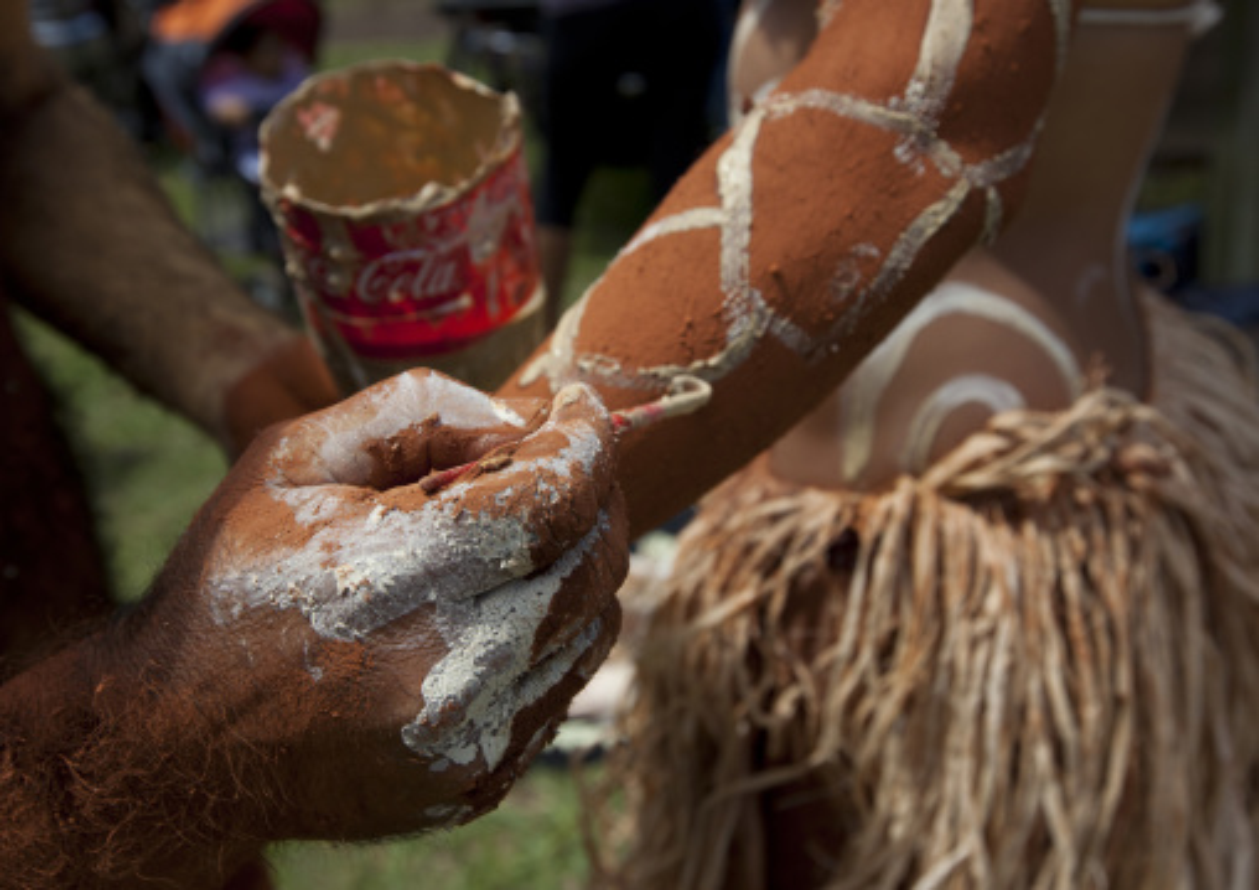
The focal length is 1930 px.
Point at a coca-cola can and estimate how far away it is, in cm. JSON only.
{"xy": [407, 221], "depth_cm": 48.1}
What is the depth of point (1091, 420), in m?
0.564
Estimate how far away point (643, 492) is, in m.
0.459
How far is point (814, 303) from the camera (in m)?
0.446
